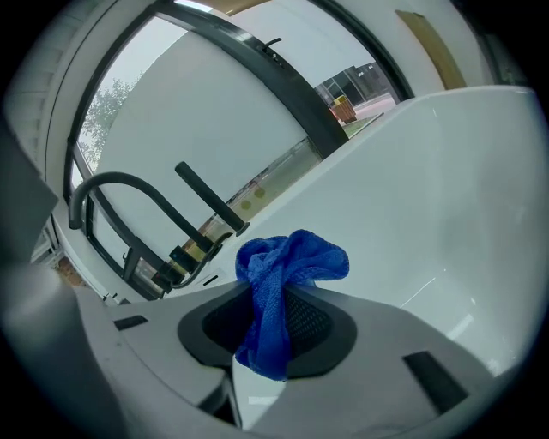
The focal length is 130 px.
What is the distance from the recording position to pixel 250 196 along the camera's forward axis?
0.725 m

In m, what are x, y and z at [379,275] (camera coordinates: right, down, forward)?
(0.249, 0.131, 0.236)

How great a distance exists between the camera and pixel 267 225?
0.235 meters

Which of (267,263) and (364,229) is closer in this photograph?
(267,263)

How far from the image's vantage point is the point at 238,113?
525mm

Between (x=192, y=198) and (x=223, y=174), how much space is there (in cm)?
24.1

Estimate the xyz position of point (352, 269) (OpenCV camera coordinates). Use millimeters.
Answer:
(169, 108, 240)

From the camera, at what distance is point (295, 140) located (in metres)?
0.599

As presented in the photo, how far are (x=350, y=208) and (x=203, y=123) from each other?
29.77 inches

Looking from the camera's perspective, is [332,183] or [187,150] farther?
[187,150]

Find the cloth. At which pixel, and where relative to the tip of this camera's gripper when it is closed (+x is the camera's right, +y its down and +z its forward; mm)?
(279, 287), offset (12, -1, -16)

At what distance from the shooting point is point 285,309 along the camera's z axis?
0.091m

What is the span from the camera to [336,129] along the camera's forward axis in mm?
541

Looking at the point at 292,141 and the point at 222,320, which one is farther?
the point at 292,141

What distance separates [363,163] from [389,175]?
2.47 inches

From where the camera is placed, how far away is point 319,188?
210 mm

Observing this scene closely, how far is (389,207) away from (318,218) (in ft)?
0.490

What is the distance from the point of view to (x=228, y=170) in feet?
2.088
